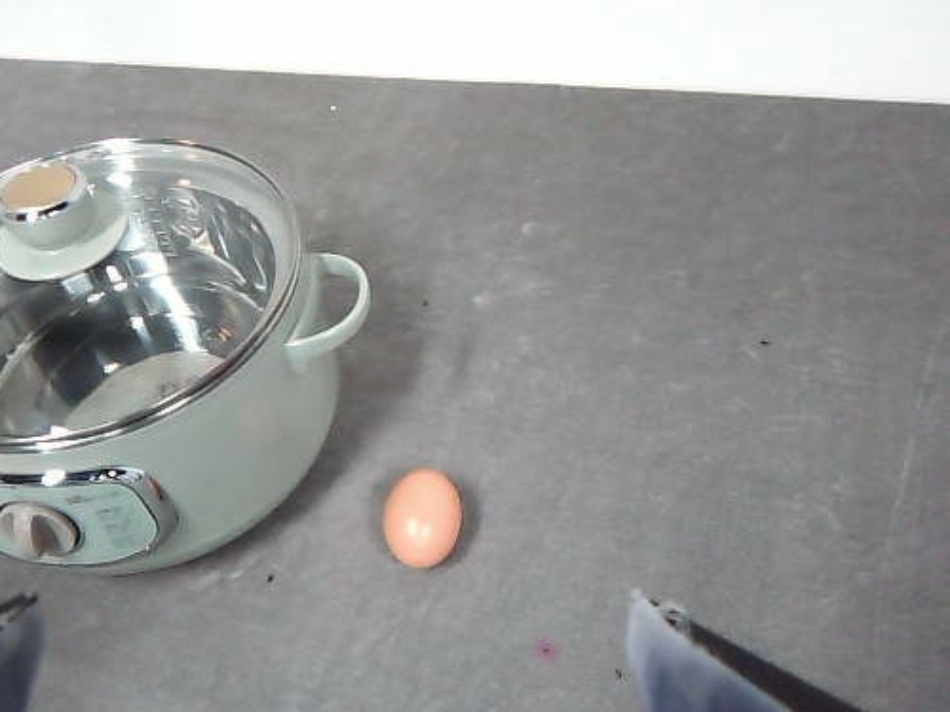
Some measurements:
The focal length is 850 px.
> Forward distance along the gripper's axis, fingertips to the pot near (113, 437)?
256 millimetres
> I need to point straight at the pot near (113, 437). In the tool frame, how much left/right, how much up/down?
Left by 112 millimetres, down by 64 millimetres
